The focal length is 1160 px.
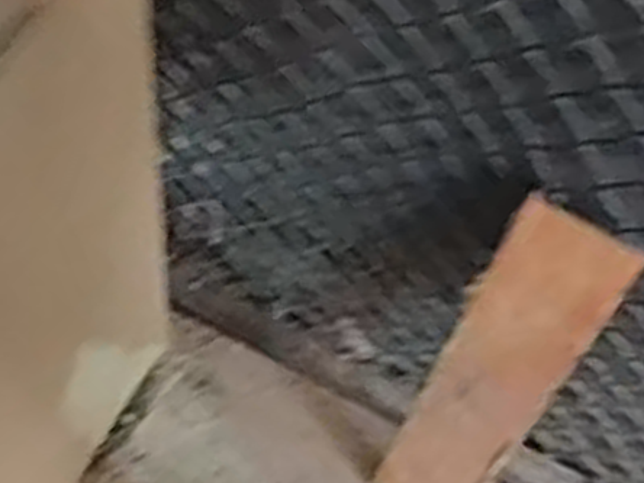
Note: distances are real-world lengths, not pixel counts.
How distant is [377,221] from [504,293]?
0.636 feet

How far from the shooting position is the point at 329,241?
1.37 meters

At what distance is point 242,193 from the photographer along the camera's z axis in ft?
4.47

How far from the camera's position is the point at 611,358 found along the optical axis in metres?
1.26

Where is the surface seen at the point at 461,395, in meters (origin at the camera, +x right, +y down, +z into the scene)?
(0.139, 0.156, 1.218)

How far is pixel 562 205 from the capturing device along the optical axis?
105.3 centimetres

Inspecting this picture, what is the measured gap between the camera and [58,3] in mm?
721

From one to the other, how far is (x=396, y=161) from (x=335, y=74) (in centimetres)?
13.1

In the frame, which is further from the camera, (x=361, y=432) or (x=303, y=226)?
(x=361, y=432)

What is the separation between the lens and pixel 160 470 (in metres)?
1.41

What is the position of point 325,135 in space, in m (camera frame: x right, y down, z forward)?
(0.003, -0.106, 1.169)

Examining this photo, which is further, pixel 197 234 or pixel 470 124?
pixel 197 234

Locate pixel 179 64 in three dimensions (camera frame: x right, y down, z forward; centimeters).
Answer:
(-14.4, -17.9, 115.9)

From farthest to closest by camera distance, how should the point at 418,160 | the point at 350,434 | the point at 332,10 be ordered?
1. the point at 350,434
2. the point at 418,160
3. the point at 332,10

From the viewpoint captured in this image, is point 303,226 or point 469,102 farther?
point 303,226

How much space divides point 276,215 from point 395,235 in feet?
0.52

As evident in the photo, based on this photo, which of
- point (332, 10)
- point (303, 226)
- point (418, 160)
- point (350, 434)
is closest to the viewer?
point (332, 10)

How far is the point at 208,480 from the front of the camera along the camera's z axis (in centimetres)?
141.8

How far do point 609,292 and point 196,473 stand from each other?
0.57 meters

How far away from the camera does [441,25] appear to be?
3.080 ft

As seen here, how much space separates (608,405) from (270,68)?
0.56 m

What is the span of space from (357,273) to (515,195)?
0.34 m

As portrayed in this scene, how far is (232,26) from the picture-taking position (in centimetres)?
106.7
